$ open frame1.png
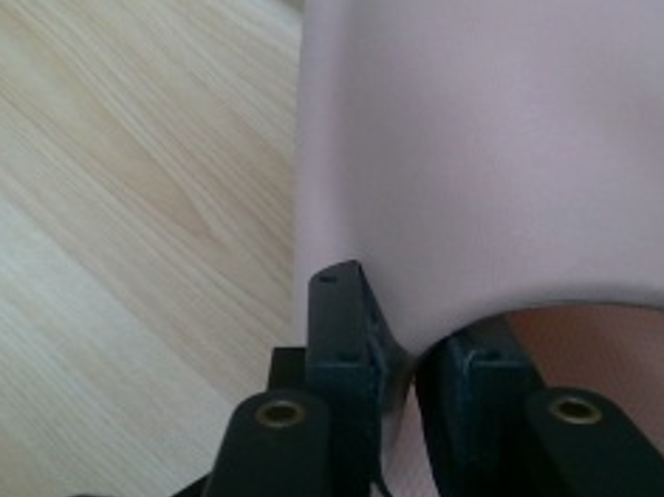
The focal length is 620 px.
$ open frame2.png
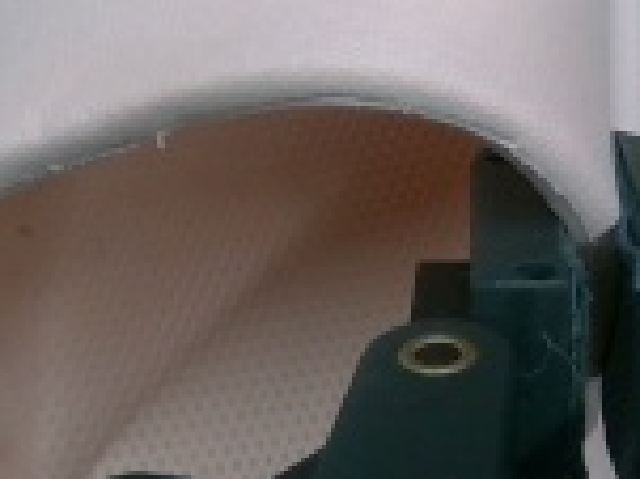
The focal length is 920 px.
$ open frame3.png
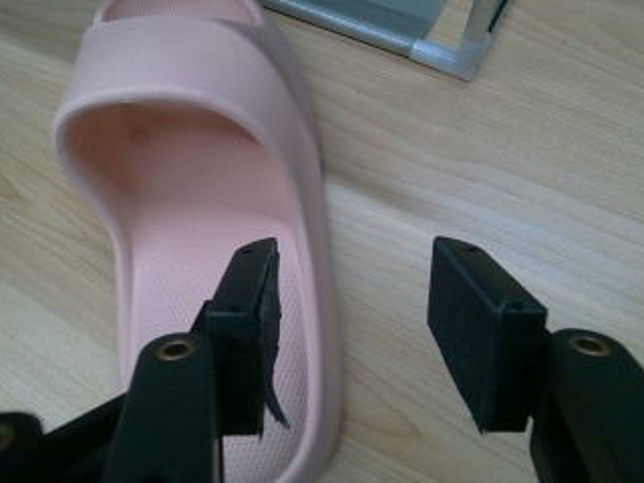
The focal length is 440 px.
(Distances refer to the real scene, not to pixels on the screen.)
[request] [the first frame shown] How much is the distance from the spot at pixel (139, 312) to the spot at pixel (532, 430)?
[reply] Straight line: 17.9 centimetres.
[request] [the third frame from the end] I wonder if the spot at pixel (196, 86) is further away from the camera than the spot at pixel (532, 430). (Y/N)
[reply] Y
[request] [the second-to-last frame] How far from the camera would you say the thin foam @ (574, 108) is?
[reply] The thin foam @ (574, 108) sits about 9.9 centimetres away.
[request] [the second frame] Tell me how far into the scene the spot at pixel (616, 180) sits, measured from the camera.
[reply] I'd say 10.4 centimetres.
